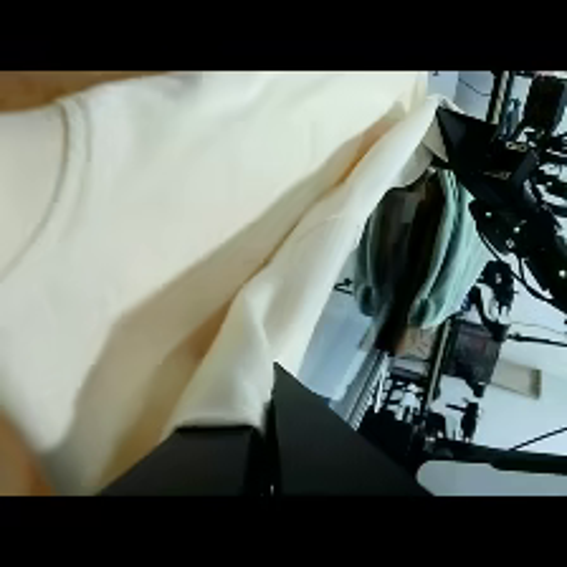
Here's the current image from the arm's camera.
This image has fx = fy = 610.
Q: the depth at pixel column 317, row 350 (mm)? Format: JSON
A: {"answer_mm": 733}
Q: From this vantage point, how far off is pixel column 474, row 259 (mm)? Format: JSON
A: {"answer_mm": 1028}
Q: Out of pixel column 487, row 353 and pixel column 456, row 186, which one is the farther away? Format: JSON
A: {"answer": "pixel column 487, row 353"}
Q: Which is nearer in depth, pixel column 426, row 383 or pixel column 429, row 449? Format: JSON
A: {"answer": "pixel column 429, row 449"}
Q: Say the depth of pixel column 353, row 370. Answer in mm. Format: JSON
A: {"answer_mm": 783}
